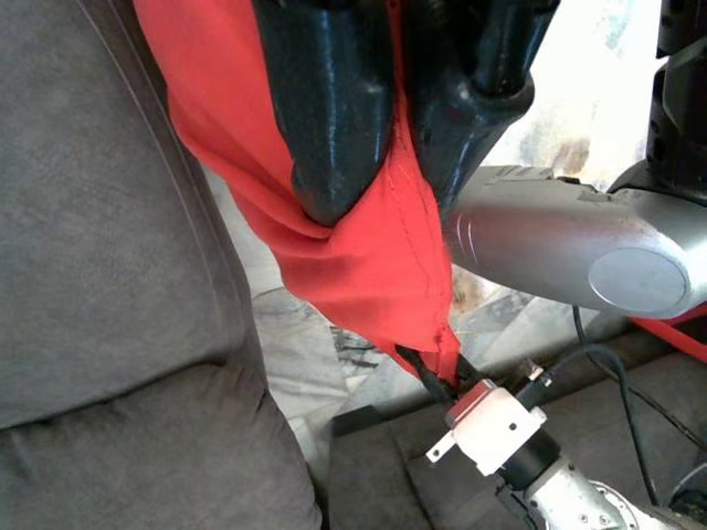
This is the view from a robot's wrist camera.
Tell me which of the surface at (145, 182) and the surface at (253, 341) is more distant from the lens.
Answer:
surface at (253, 341)
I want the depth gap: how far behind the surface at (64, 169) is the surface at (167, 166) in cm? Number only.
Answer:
7
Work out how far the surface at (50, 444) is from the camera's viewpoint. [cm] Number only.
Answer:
43
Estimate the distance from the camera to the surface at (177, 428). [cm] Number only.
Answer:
44
